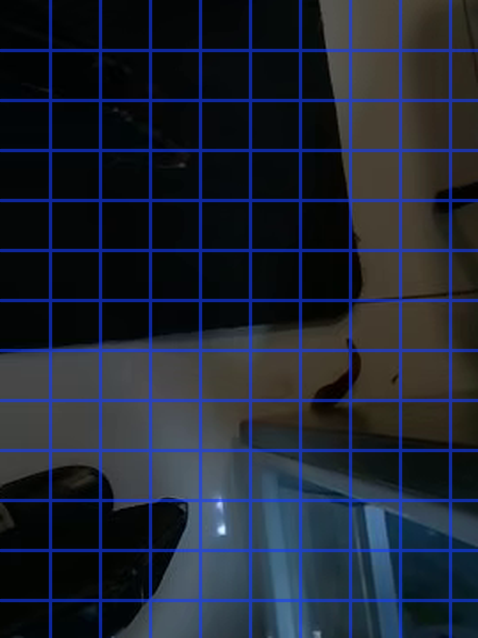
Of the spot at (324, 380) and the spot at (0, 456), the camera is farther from the spot at (324, 380).
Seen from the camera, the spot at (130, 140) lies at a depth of 9.2 cm.
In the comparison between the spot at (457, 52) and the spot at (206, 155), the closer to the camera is the spot at (206, 155).
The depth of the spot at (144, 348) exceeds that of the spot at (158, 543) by 55.5 cm.
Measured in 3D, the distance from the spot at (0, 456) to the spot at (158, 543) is 54.8 cm.
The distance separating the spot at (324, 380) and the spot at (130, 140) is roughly 61.8 cm.
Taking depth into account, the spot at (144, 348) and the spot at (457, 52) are 48.9 cm apart.
